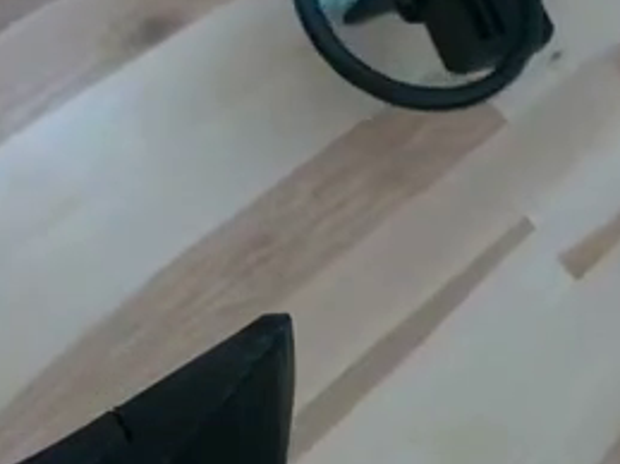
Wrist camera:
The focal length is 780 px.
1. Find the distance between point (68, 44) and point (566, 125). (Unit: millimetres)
255mm.
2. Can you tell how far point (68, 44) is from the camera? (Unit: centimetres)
37cm.
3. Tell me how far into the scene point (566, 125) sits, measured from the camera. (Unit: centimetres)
41cm.
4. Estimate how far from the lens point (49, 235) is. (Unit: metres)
0.36m.
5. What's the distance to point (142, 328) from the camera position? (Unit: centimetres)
36cm.
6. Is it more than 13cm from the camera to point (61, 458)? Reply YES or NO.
NO.
